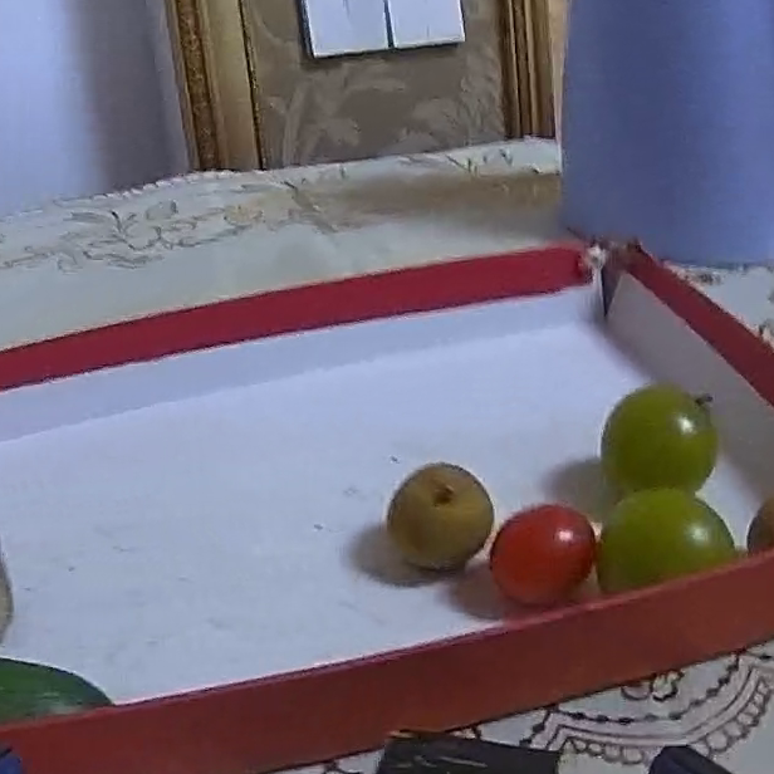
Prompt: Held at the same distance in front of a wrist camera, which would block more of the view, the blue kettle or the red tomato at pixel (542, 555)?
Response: the blue kettle

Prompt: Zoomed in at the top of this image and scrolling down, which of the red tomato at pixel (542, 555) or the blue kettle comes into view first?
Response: the blue kettle

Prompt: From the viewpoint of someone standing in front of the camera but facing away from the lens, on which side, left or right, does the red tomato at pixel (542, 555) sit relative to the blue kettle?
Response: left

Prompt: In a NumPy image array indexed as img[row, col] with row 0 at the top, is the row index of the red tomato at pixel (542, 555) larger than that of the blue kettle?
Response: yes

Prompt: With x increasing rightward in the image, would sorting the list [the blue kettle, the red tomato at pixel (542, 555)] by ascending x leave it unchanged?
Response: no

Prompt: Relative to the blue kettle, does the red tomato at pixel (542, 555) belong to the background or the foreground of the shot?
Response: the foreground

